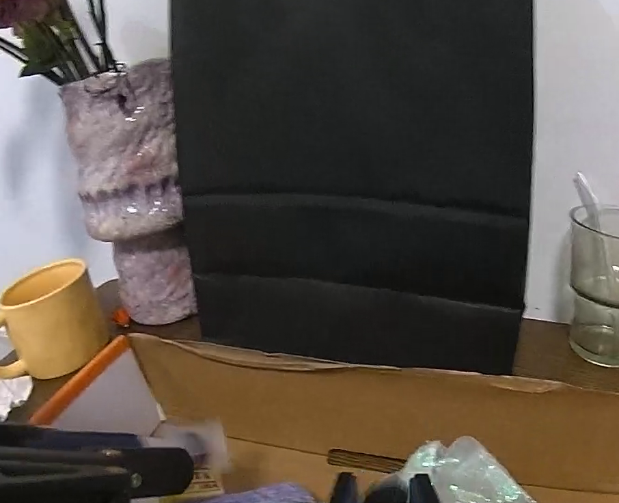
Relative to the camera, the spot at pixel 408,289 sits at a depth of 33.2 centimetres.
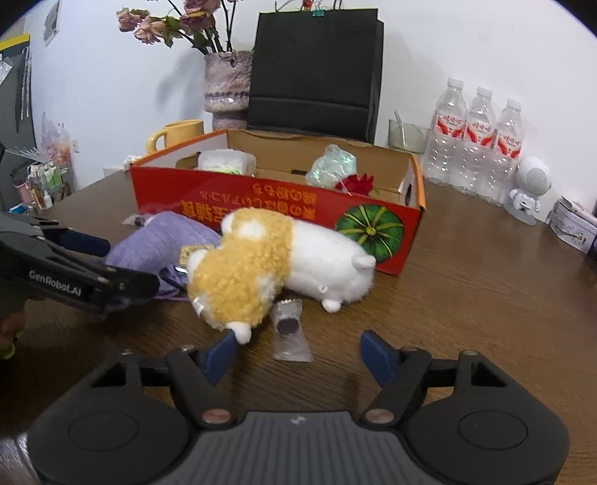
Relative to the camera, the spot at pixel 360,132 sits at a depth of 44.5 centimetres.
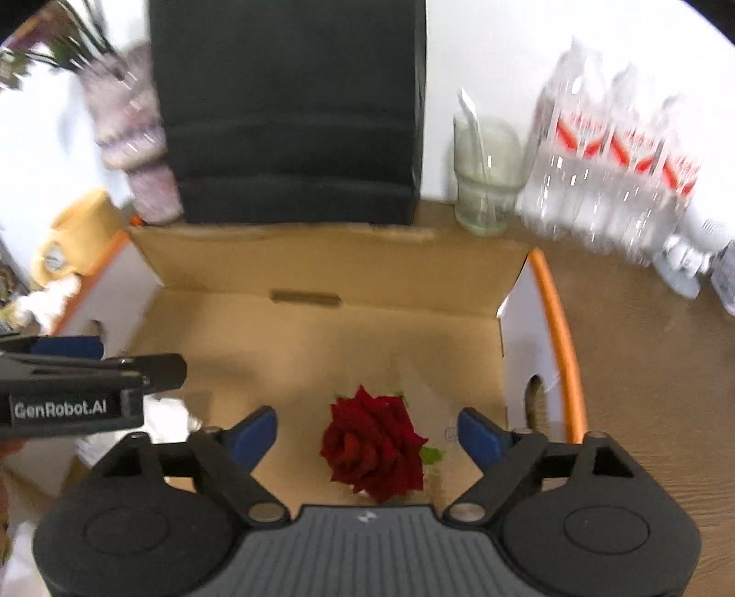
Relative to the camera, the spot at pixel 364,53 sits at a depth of 18.4 centimetres.
